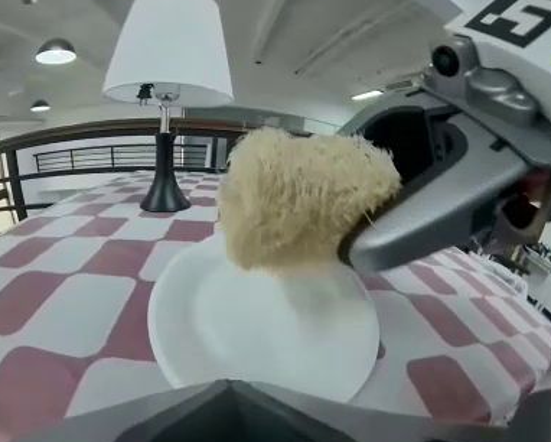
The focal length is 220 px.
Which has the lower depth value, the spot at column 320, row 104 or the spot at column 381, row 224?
spot at column 381, row 224
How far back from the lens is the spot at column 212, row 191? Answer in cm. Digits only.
57.6
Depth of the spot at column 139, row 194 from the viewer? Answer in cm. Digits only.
45.8
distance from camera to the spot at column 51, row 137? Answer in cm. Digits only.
76.9
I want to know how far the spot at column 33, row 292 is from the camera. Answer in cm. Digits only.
10.7
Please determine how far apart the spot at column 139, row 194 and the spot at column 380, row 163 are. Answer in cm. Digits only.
51.4
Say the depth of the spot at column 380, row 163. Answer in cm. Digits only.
9.6
